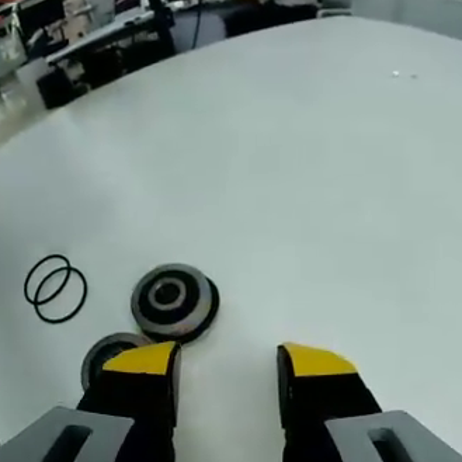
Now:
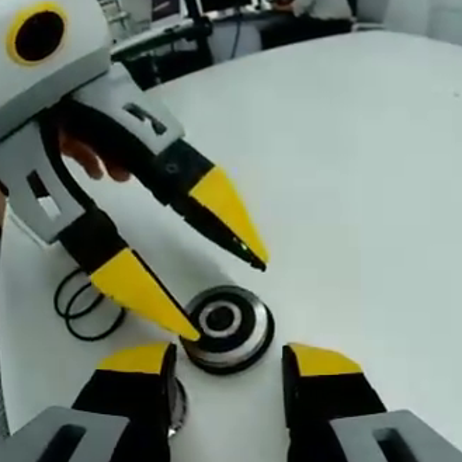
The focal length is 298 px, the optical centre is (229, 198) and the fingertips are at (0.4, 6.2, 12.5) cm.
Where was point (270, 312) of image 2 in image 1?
[215, 287]
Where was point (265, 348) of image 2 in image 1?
[210, 319]
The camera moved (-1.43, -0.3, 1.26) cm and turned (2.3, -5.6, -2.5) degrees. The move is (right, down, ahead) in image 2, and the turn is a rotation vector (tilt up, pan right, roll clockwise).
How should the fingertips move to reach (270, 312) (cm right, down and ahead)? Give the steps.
In image 1: (215, 287)
Lens distortion: too large to triangulate
Depth by eye ≈ 13.1 cm
Right of the camera ≈ 1.9 cm
Down from the camera ≈ 5.3 cm
From the fingertips = (right, down, depth) - fingertips = (1.9, 5.3, 13.1) - (0.4, 6.2, 12.5) = (1.5, -0.9, 0.6) cm
Between the fingers? maybe
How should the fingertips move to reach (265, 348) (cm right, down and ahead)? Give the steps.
In image 1: (210, 319)
Lens distortion: too large to triangulate
Depth by eye ≈ 11.8 cm
Right of the camera ≈ 1.6 cm
Down from the camera ≈ 6.5 cm
From the fingertips = (right, down, depth) - fingertips = (1.6, 6.5, 11.8) - (0.4, 6.2, 12.5) = (1.2, 0.3, -0.7) cm
Between the fingers? yes
